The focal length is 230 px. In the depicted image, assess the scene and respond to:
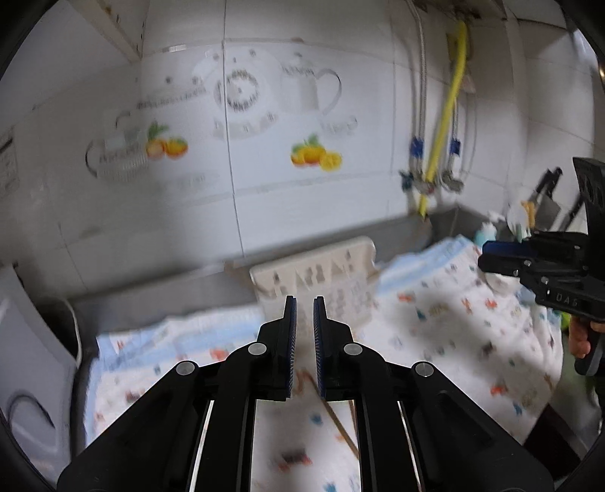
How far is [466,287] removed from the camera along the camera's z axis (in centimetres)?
45.4

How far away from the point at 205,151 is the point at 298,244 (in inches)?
9.28

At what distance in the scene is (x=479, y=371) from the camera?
26.8cm

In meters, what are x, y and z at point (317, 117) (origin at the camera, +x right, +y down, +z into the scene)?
(0.021, -0.211, 0.346)

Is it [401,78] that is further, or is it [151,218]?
[401,78]

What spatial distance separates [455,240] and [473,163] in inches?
9.94

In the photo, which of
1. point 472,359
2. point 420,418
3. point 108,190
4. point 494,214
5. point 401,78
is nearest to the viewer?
point 420,418

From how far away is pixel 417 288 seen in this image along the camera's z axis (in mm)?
471

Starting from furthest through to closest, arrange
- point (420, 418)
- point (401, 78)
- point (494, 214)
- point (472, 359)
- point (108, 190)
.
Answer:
1. point (494, 214)
2. point (401, 78)
3. point (472, 359)
4. point (108, 190)
5. point (420, 418)

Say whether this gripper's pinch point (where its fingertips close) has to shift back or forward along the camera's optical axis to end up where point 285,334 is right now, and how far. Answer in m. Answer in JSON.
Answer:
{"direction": "back", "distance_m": 0.042}

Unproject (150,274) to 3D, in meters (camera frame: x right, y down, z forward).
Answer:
(-0.268, 0.051, 0.340)

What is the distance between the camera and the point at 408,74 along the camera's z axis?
0.365 meters

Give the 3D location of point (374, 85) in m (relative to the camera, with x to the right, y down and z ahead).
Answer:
(0.131, -0.301, 0.353)

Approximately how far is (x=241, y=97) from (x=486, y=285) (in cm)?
64.9

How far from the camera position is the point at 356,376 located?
0.068 meters

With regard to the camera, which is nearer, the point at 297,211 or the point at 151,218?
the point at 151,218

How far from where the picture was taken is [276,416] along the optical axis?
25.2cm

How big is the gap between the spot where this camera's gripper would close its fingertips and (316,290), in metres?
0.158

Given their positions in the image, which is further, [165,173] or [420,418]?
[165,173]

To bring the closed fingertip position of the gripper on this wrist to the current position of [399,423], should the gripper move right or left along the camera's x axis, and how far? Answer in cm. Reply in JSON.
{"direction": "right", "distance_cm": 2.5}

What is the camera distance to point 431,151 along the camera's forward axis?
0.482 m

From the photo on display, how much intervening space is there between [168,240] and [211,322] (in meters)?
0.160

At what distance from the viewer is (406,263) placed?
1.799 ft

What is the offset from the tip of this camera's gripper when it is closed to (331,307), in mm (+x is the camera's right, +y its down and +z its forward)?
(37, 54, 190)

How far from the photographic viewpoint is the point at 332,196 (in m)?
0.431

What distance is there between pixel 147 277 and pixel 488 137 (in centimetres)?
87.7

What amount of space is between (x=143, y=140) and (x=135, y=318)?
0.304 meters
